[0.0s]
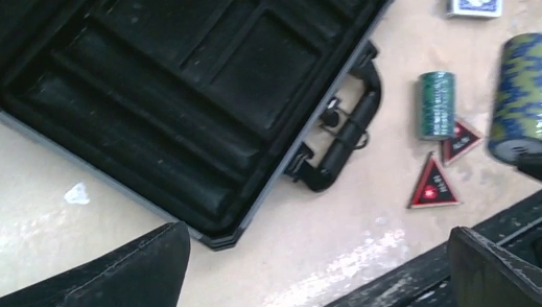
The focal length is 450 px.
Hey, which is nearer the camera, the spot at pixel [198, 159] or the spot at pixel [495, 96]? The spot at pixel [495, 96]
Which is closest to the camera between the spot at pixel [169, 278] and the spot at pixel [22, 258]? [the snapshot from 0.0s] The spot at pixel [169, 278]
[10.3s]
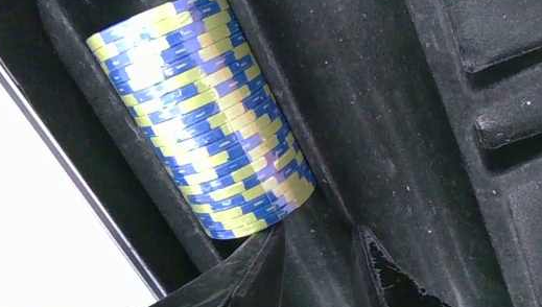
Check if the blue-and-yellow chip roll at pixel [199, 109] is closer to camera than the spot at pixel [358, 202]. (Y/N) Y
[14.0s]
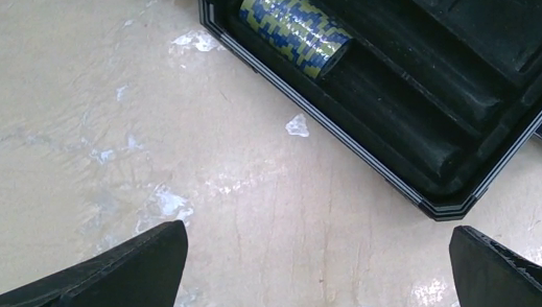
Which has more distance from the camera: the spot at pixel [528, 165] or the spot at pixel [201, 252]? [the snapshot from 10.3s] The spot at pixel [201, 252]
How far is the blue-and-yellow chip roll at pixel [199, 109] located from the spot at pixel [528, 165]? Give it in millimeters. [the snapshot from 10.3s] 98 millimeters
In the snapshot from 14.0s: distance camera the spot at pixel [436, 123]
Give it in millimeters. 298 millimeters
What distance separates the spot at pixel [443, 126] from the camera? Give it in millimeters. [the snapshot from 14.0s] 297 millimeters
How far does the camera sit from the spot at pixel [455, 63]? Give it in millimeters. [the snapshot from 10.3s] 116 millimeters
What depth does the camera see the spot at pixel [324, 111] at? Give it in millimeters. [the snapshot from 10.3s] 139 millimeters
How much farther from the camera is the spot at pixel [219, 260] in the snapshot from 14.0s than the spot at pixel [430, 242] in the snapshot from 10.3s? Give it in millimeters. 187 millimeters
